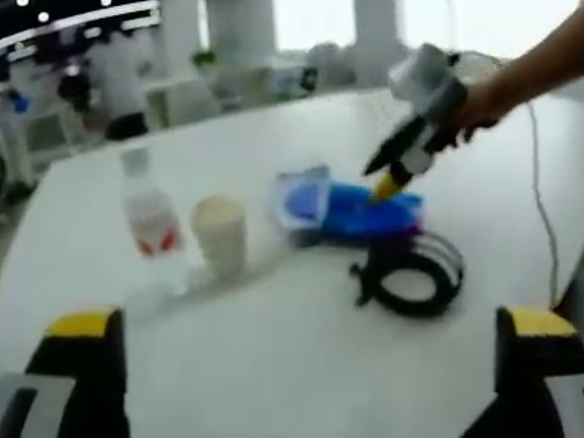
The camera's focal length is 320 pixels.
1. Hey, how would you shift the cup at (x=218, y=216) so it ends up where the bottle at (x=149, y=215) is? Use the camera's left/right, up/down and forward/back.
left 2.3 inches, up 0.2 inches, back 2.2 inches
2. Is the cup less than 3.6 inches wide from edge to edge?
yes
